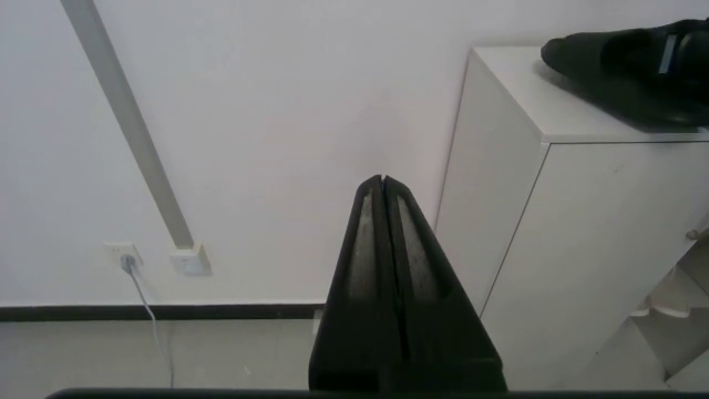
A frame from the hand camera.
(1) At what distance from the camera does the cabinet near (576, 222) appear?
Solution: By my estimate, the cabinet near (576, 222) is 34.0 cm from the camera.
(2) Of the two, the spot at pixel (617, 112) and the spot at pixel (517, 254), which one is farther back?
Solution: Checking the spot at pixel (617, 112) against the spot at pixel (517, 254), the farther from the camera turns out to be the spot at pixel (517, 254).
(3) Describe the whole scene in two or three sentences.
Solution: A black gripper with its two fingers close together points towards a plain white wall with a dark baseboard. A white cabinet stands on the right with a dark item lying on top of it. On the left, a grey strip runs down the wall to a white socket box, and a cord hangs from the outlet beside it.
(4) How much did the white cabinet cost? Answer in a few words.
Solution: Can't tell from the photo.
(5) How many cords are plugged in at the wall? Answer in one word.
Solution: One
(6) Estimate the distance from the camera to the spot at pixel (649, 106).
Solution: The spot at pixel (649, 106) is at a depth of 27.5 cm.
